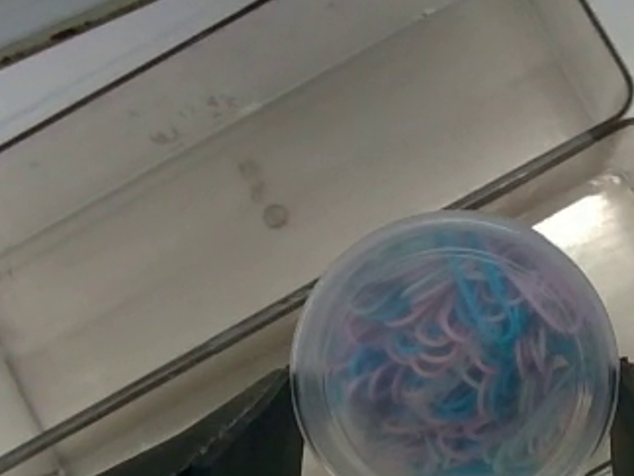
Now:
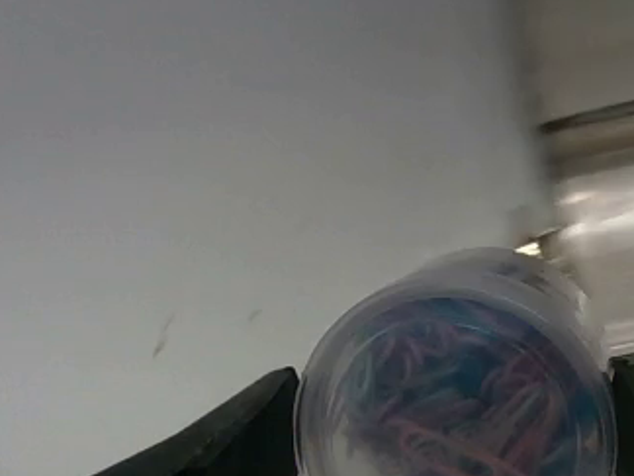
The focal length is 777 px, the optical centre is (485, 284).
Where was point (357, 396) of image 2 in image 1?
moved
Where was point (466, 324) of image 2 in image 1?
moved
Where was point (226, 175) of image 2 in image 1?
out of view
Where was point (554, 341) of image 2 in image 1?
moved
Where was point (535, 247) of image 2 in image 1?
out of view
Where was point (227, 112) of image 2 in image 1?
out of view
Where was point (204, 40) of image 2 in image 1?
out of view
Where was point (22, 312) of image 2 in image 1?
out of view
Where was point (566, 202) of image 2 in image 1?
out of view
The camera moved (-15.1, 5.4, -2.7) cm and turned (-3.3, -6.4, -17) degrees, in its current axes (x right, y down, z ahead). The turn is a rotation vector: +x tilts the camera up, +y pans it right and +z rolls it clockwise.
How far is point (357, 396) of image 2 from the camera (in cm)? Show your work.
Match in image 1: it moved, so can't triangulate
Estimated depth ≈ 14.3 cm
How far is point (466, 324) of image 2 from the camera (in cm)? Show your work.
Match in image 1: it moved, so can't triangulate
Estimated depth ≈ 14.1 cm
